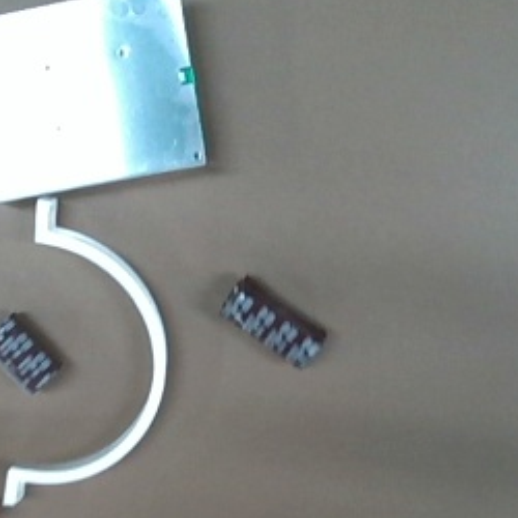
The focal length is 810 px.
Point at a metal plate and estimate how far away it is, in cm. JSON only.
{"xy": [77, 90], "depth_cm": 44.7}
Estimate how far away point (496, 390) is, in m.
0.512
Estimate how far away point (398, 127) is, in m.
0.476
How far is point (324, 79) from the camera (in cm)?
47.2
